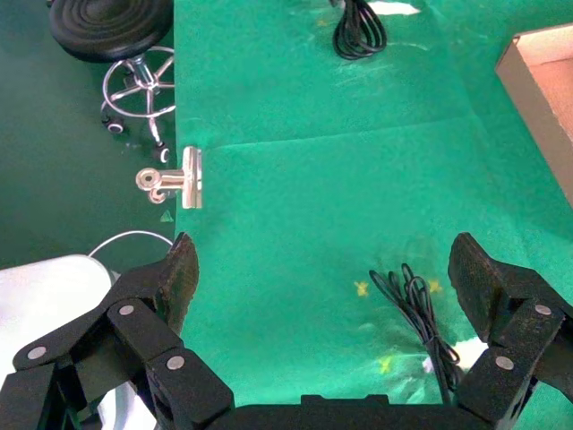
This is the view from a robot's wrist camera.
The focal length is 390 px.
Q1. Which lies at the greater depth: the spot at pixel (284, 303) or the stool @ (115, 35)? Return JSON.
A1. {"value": "stool @ (115, 35)"}

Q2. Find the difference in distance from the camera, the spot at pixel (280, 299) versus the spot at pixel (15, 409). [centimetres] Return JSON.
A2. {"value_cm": 28.7}

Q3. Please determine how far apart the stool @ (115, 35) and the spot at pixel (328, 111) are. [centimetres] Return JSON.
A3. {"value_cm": 77.3}

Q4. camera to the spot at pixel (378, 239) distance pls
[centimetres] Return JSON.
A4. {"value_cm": 37.8}

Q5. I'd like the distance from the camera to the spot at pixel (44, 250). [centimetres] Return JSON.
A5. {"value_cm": 127.8}

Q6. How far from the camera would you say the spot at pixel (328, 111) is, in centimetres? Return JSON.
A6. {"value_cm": 45.0}

